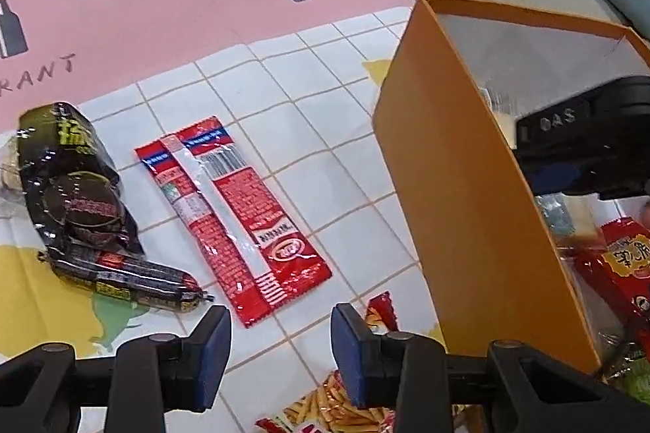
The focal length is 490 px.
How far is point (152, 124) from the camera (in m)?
0.330
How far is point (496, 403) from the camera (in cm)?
8.1
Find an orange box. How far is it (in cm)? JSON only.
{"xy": [491, 263], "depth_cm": 22.3}
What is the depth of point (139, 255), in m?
0.265
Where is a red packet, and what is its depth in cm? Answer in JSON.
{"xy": [264, 263], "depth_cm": 27.6}
